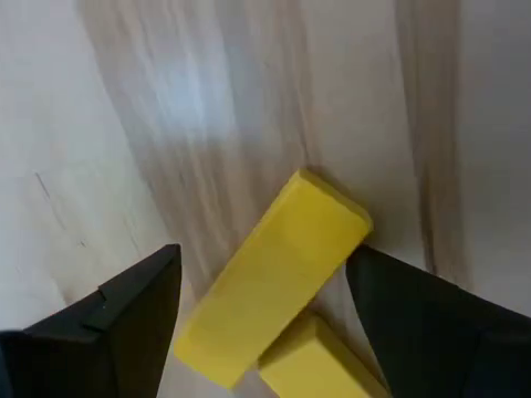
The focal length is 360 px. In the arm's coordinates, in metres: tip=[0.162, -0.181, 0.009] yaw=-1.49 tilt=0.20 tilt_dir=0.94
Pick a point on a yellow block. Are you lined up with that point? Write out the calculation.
Yellow block: at (277, 271)
Spot straight below the gripper: (263, 264)
Error right in the picture ≈ 0.005 m
Error up in the picture ≈ -0.001 m
Picture right, in the arm's axes = (cos(yaw), sin(yaw)) = (cos(-1.49), sin(-1.49)) = (0.081, -0.997)
Picture up, in the arm's axes = (-sin(yaw), cos(yaw)) = (0.997, 0.081)
Move = error right * picture right + error up * picture up = 0.005 * (0.081, -0.997) + (-0.001) * (0.997, 0.081) = (-0.001, -0.005) m
Goal = tip + move = (0.162, -0.181) + (-0.001, -0.005) = (0.161, -0.186) m
Distance to move = sqrt((-0.001)^2 + (-0.005)^2) = 0.005 m
Lined up (within 0.02 m)? 0.005 < 0.02, so yes
